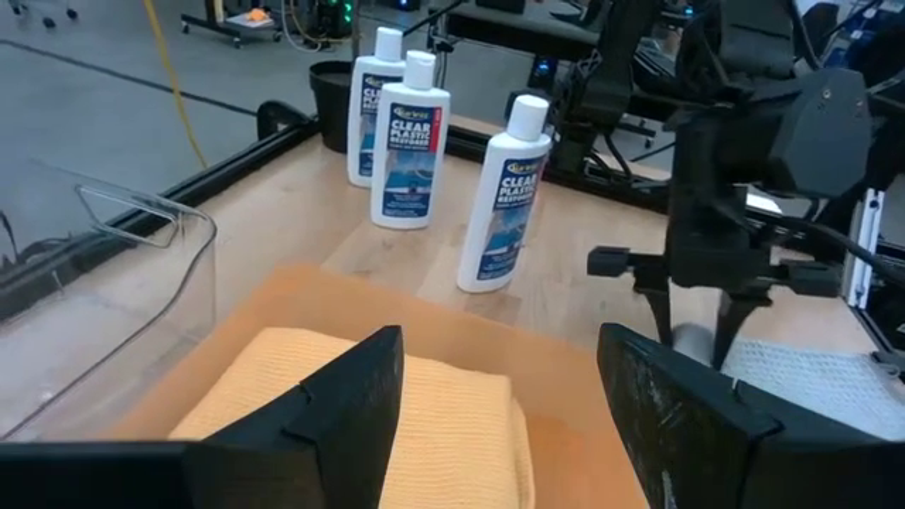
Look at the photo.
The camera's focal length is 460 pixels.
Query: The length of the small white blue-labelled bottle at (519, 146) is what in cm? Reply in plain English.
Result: I make the small white blue-labelled bottle at (519, 146) about 17.8 cm.
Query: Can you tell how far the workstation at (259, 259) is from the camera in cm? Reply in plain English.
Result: Approximately 42.5 cm.
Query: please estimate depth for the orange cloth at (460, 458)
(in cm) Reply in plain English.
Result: Approximately 24.8 cm.
